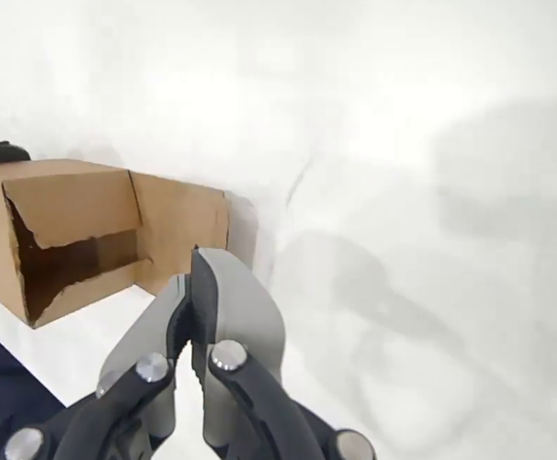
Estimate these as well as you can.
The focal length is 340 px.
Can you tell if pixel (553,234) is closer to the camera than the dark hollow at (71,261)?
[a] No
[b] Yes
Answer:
b
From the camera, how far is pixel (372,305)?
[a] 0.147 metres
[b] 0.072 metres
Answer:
a
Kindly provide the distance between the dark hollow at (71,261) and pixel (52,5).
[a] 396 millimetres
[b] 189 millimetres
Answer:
b
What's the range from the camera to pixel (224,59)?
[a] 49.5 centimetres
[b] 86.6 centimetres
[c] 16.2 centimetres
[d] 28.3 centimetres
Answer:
c
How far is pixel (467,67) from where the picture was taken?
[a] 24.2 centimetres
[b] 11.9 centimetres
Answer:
b
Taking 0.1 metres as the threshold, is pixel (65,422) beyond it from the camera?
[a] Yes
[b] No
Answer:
b
